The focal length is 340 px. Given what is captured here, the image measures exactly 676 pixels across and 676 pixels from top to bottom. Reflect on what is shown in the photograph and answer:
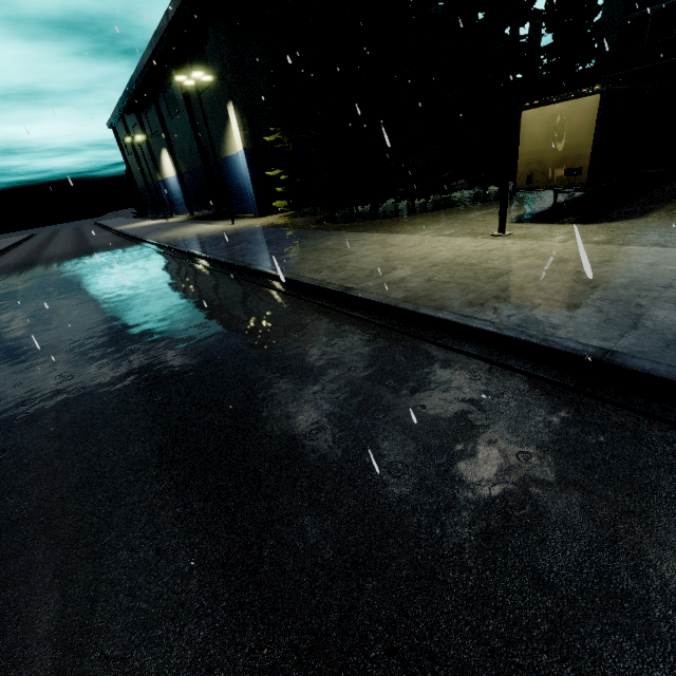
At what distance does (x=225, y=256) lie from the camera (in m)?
14.1

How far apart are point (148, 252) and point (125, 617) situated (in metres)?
21.8

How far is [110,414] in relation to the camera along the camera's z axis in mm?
5070

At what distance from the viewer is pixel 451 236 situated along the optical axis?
39.0 feet

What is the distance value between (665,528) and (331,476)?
2.68m

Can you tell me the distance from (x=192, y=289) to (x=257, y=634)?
10255 millimetres

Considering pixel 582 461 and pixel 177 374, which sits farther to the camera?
pixel 177 374

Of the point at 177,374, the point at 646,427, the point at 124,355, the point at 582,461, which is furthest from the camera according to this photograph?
the point at 124,355

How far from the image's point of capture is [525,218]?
41.8ft

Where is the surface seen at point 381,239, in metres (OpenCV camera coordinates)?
(1.61, -3.62, 12.40)

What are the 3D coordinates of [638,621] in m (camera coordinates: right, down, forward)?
(1.85, 1.75, 2.08)

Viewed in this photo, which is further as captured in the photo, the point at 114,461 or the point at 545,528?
the point at 114,461

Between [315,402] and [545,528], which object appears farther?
[315,402]

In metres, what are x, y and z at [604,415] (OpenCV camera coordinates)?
(2.84, 0.83, 3.61)

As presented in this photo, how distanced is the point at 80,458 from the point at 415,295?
5964mm

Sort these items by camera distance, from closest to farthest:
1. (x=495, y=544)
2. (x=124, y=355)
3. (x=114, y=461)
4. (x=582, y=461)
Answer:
1. (x=495, y=544)
2. (x=582, y=461)
3. (x=114, y=461)
4. (x=124, y=355)

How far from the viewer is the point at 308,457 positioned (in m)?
3.70

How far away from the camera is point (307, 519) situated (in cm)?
304

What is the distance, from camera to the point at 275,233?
701 inches

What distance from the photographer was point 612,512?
2.69 m

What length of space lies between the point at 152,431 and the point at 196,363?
5.88 feet

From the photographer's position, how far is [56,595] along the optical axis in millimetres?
2766

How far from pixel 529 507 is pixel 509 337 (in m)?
2.59
